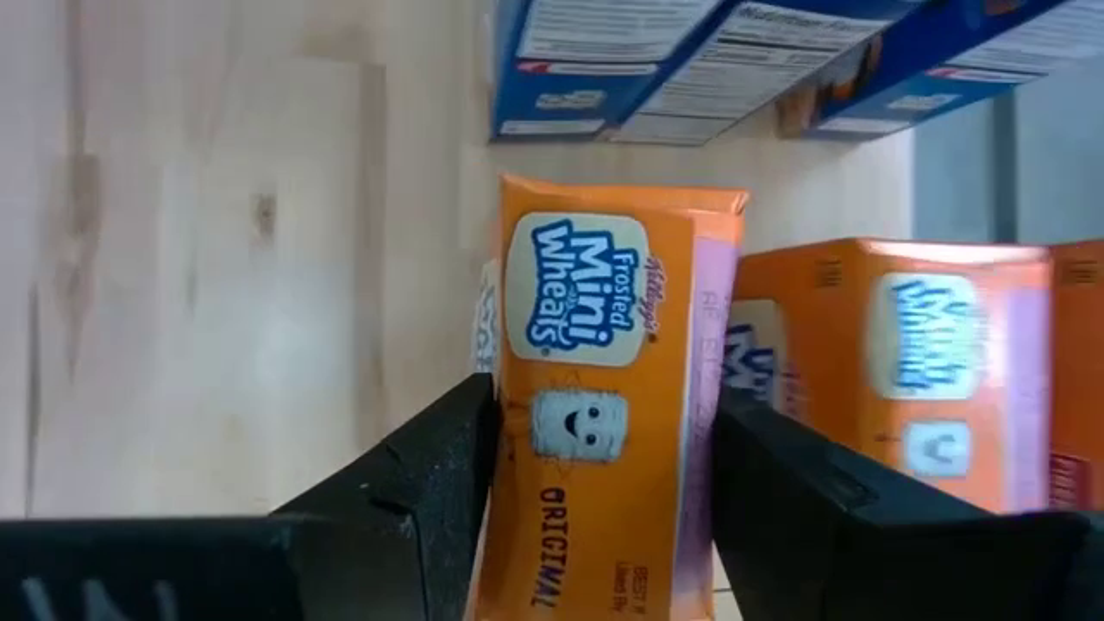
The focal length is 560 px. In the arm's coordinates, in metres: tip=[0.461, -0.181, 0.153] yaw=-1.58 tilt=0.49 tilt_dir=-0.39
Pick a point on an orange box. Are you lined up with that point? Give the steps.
Orange box: at (594, 430)
Spot straight below the gripper: (603, 400)
Offset right in the picture ≈ -0.009 m
Offset up in the picture ≈ -0.003 m
Picture right, in the arm's axes = (cos(yaw), sin(yaw)) = (cos(-1.58), sin(-1.58)) = (-0.009, -1.000)
Picture up, in the arm's axes = (-sin(yaw), cos(yaw)) = (1.000, -0.009)
Move = offset right × picture right + offset up × picture up = -0.009 × (-0.009, -1.000) + (-0.003) × (1.000, -0.009) = (-0.003, 0.009) m
Target = tip + move = (0.461, -0.181) + (-0.003, 0.009) = (0.458, -0.172) m
Distance to move = √((-0.003)² + 0.009²) = 0.009 m
Lined up (within 0.02 m)? 0.009 < 0.02, so yes
